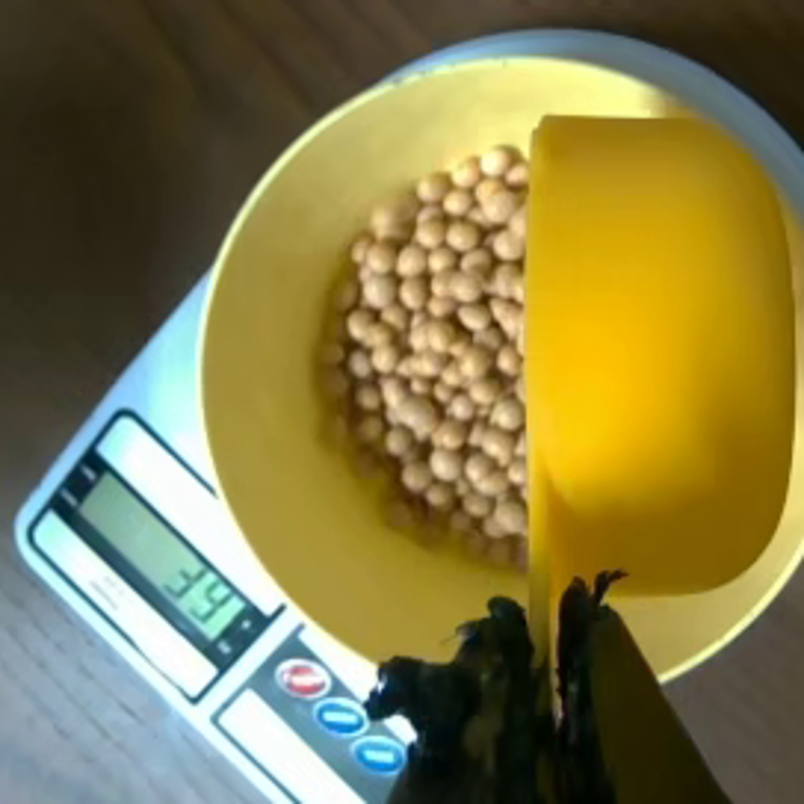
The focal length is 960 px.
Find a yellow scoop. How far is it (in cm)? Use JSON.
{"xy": [660, 320], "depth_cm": 10.9}
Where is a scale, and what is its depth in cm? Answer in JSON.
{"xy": [128, 539], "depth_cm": 25.8}
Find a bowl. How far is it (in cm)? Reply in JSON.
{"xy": [385, 589], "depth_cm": 19.8}
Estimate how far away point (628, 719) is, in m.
0.07
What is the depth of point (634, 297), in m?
0.11
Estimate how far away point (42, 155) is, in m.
0.27
